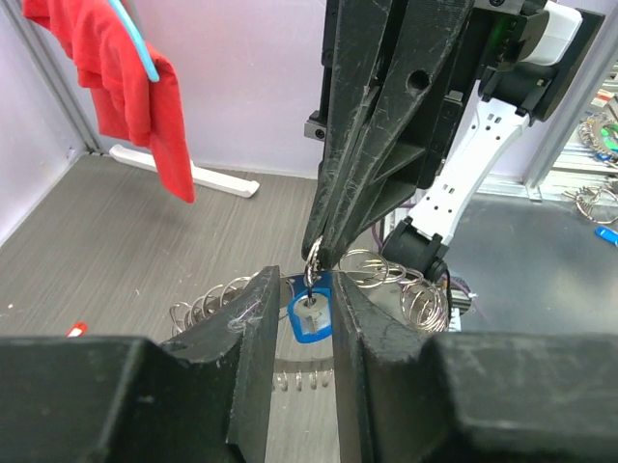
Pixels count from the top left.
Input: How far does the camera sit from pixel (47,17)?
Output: 56.8 centimeters
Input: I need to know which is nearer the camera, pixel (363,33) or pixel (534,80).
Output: pixel (363,33)
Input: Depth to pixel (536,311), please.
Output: 59.8 centimeters
